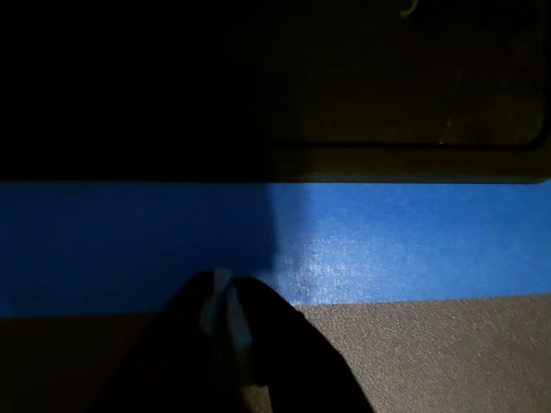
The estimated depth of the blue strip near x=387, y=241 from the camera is 0.123 m.
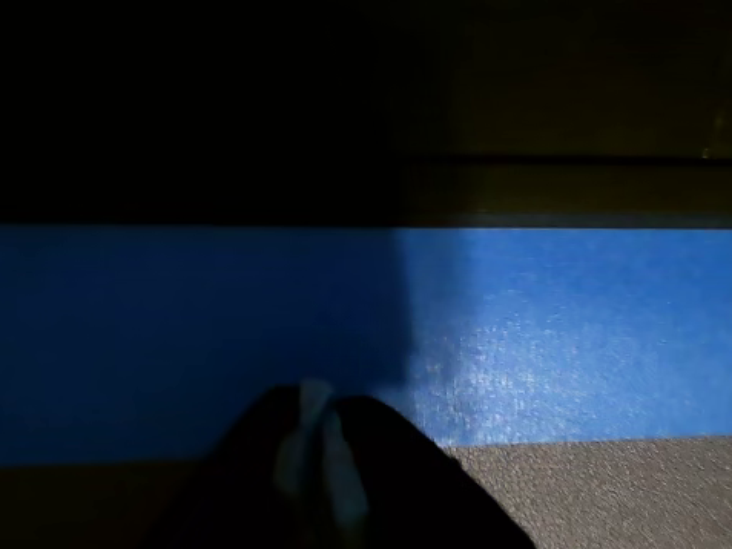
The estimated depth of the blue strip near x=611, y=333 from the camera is 0.123 m.
